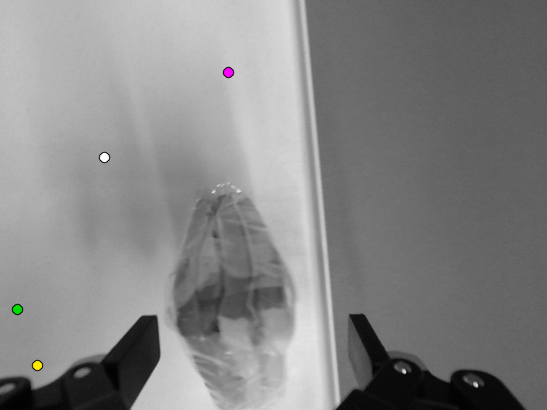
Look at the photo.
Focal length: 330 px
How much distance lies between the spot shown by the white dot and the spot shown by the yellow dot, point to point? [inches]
5.8 inches
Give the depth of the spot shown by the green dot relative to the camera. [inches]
8.5 inches
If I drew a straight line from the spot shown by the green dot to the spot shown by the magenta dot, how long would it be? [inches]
8.5 inches
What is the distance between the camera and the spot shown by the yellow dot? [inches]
8.6 inches
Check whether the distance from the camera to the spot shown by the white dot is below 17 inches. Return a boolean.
true
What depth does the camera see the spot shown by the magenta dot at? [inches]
9.2 inches
